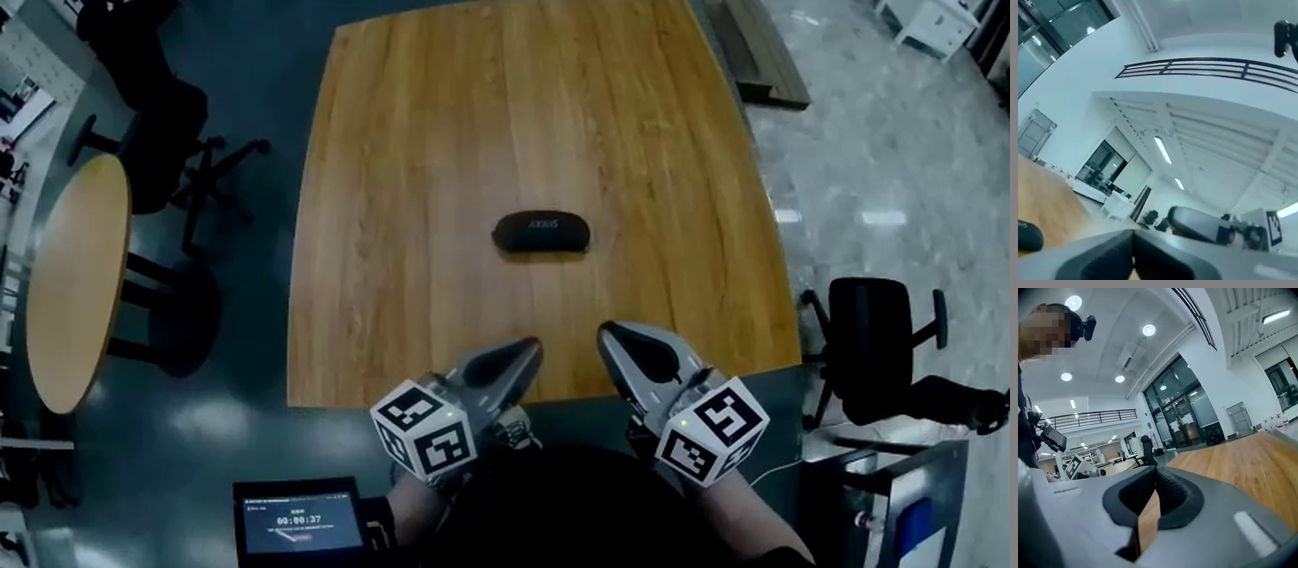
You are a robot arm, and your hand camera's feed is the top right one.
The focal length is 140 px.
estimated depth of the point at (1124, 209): 3.580 m
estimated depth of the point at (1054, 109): 2.356 m
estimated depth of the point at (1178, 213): 0.147 m
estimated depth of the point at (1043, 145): 2.287 m
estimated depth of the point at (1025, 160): 0.557 m
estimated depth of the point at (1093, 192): 3.526 m
